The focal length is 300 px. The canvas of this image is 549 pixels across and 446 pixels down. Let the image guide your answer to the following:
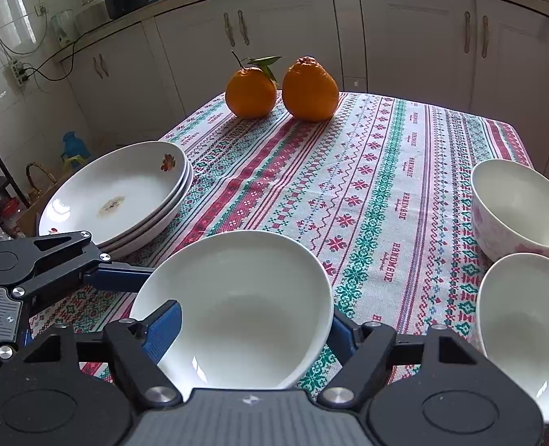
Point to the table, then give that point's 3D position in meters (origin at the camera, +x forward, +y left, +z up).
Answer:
[362,186], at (0.299, -0.090, 0.037)

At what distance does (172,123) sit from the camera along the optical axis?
1.401 meters

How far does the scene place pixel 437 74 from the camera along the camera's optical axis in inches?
31.84

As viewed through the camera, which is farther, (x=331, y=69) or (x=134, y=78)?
(x=134, y=78)

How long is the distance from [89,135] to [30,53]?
2.336ft

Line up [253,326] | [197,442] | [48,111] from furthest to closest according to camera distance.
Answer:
[48,111], [253,326], [197,442]

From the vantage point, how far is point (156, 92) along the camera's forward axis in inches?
50.90

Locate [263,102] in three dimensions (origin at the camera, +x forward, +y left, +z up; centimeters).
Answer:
(43.0, 1.4, 18.2)

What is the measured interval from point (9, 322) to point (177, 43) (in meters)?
1.297

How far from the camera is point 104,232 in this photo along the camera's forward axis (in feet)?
0.905

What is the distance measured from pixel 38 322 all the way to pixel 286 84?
1.380ft

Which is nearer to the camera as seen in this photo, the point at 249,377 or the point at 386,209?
the point at 249,377

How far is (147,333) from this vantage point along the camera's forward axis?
10.2 cm

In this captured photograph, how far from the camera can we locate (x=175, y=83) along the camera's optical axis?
1226 millimetres

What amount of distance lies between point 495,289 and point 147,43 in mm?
1457

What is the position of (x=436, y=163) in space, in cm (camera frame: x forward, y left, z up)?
(31.4, -19.2, 7.1)

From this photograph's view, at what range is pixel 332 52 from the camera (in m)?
0.911

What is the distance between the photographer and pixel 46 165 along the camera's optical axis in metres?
1.396
